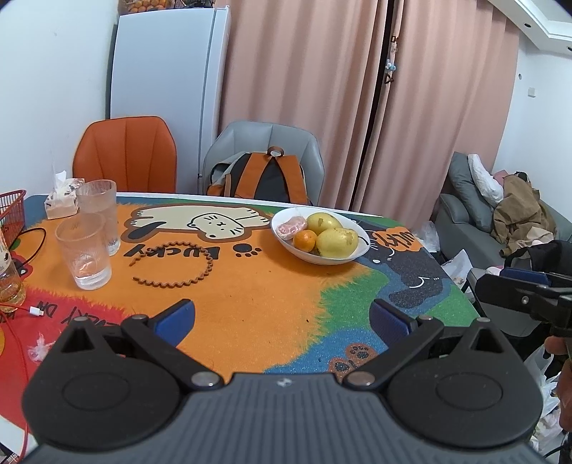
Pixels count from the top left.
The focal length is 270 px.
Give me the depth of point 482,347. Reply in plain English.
From where the picture was taken, point 482,347 is about 0.073 m away.
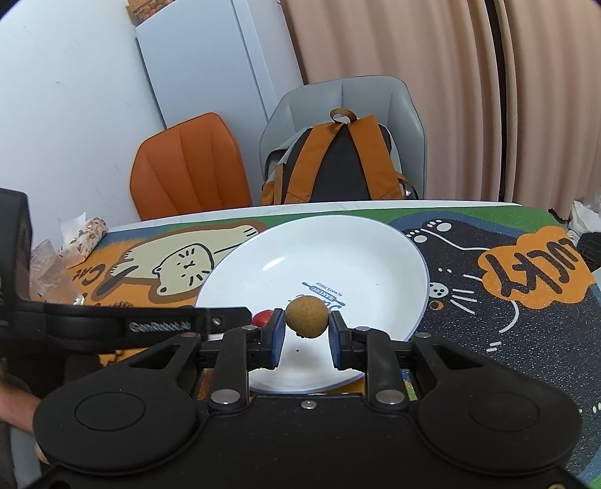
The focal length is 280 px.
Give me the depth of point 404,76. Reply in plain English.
From where the picture was taken, point 404,76 is about 1.084 m away.
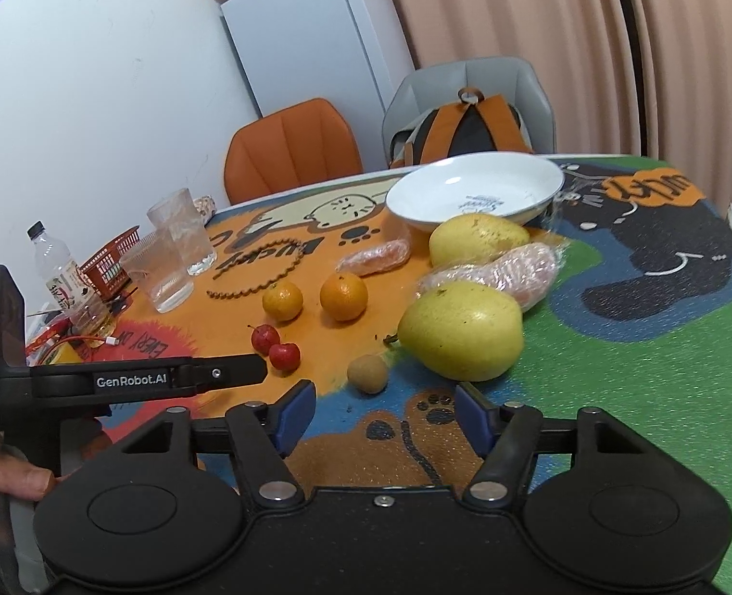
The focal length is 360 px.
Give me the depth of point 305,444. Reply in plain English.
From where the picture was taken, point 305,444 is about 0.223 m away.
